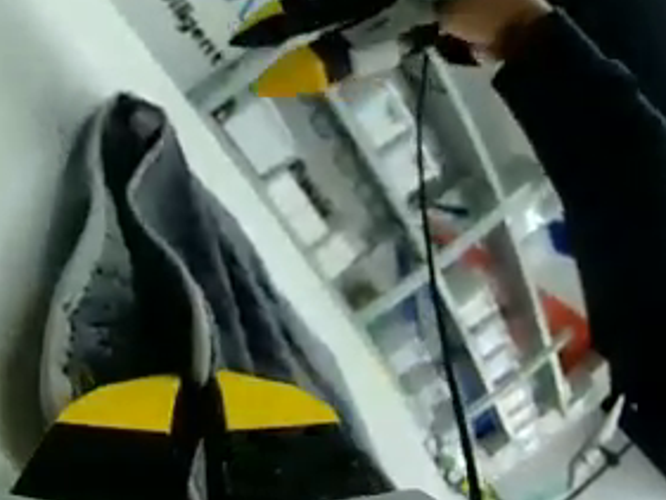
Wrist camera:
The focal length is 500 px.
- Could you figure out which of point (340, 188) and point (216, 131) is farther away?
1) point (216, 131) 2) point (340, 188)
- 2) point (340, 188)
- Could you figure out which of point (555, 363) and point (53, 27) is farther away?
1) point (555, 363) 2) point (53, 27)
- 1) point (555, 363)
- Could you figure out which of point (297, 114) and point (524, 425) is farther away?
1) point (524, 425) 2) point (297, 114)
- 1) point (524, 425)
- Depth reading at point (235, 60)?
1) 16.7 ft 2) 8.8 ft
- 2) 8.8 ft
